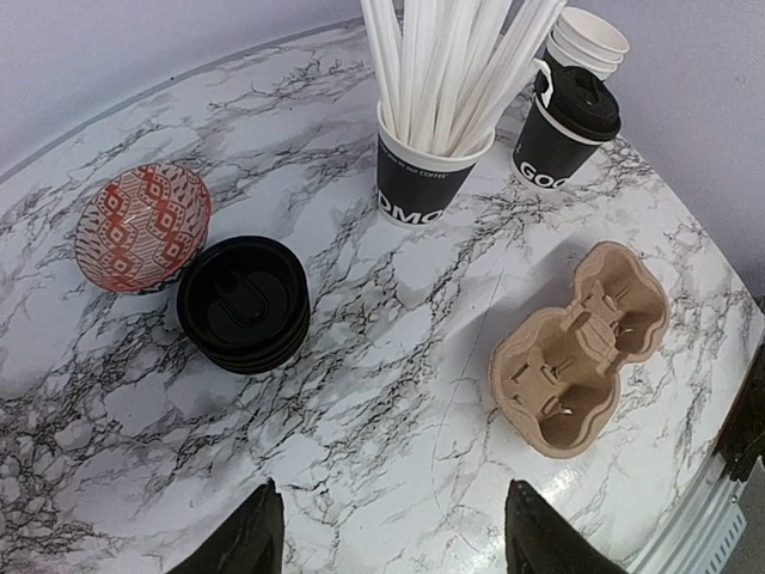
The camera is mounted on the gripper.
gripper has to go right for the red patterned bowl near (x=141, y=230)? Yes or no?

no

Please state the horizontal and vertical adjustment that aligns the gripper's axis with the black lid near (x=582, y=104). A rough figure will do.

right by 7 inches, up by 4 inches

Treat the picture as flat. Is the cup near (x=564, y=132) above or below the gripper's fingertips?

above

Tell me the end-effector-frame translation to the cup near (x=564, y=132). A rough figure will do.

right by 6 inches, up by 3 inches, forward by 11 inches

